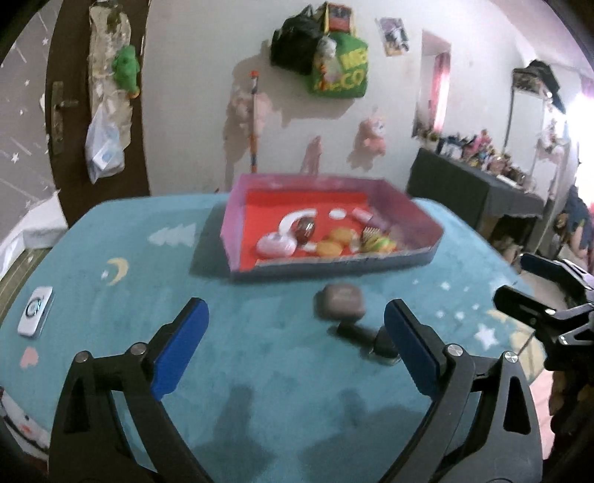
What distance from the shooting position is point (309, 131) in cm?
124.7

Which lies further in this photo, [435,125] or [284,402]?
[435,125]

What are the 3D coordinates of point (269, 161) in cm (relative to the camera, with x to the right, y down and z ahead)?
(-15.0, -45.5, 131.0)

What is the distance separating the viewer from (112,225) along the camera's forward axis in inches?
14.43

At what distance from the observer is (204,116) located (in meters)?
1.090

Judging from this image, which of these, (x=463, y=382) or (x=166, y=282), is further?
(x=166, y=282)

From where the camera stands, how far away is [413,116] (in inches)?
49.78

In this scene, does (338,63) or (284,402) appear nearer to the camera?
(284,402)

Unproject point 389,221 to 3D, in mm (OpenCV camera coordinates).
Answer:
(196, -33, 443)

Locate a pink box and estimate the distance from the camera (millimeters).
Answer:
[334,268], 271 millimeters

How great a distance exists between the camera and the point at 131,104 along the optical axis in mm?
829

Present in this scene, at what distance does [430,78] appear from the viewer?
43.50 inches

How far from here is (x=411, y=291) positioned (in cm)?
28.0

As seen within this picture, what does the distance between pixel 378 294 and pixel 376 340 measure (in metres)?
0.085

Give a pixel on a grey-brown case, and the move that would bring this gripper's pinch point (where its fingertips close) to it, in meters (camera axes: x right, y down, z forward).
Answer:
(340, 306), offset (0.049, 0.039, 0.105)

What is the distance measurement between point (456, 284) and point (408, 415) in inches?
9.13

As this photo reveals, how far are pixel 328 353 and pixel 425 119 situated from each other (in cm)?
169.7

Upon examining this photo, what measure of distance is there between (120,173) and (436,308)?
4.230ft

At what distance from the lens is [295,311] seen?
248mm
